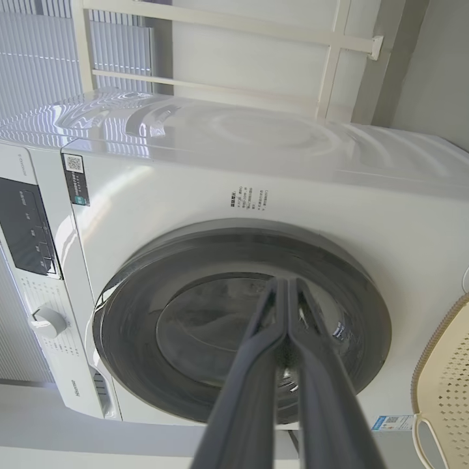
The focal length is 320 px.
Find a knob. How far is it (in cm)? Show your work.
Pixel: (49, 323)
Edge pixels: (36, 310), (57, 335)
Size in pixels = √((57 - 36)² + (335 - 310)²) = 33 px
Actual size ≈ 5.2 cm
Distance from the camera = focal length × actual size / size in pixels = 320 × 5.2 / 33 = 50.4 cm
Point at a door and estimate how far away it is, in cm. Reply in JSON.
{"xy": [133, 326], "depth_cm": 47.4}
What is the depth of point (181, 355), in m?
0.580
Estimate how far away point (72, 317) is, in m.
0.501
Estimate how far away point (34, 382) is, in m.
1.538
